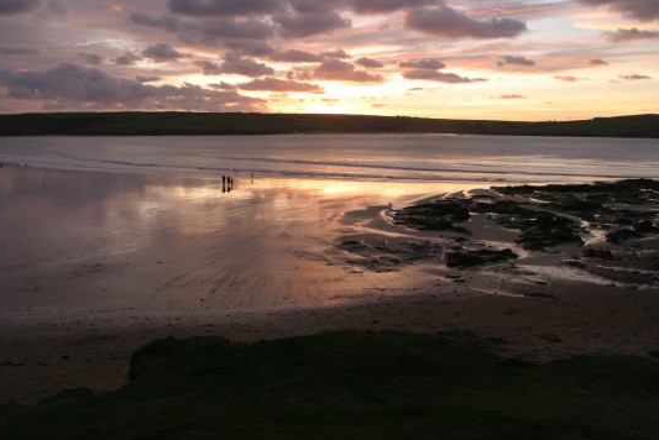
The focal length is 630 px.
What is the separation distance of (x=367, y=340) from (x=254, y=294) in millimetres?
7362

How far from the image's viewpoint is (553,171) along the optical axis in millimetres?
70049

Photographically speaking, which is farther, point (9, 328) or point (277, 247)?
point (277, 247)

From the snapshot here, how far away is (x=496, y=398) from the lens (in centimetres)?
774

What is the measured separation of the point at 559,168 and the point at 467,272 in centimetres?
6055

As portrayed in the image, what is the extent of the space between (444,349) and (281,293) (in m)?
7.56

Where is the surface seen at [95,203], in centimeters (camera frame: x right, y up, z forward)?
(-1246, 89, 3366)

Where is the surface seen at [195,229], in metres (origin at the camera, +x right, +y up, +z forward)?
(-5.46, -0.38, 25.77)

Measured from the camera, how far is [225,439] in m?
6.44

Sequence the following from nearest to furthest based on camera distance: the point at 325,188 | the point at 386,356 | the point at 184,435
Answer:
the point at 184,435
the point at 386,356
the point at 325,188

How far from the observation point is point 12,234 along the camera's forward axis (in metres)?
24.3

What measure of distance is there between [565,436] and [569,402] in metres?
1.27

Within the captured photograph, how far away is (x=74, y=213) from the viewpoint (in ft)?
98.2

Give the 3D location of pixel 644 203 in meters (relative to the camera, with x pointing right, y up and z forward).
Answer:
(18.63, 0.99, 36.79)

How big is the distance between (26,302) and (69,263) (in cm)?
418

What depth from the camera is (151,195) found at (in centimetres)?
3769

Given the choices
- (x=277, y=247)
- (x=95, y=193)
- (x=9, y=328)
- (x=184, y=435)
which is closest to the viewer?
(x=184, y=435)

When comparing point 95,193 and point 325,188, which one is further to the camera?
point 325,188

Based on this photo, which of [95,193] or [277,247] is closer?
[277,247]

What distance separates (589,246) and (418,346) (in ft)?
51.9

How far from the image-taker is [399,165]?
75.0m

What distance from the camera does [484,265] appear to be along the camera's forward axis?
19748 millimetres

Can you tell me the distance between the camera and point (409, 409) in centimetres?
715
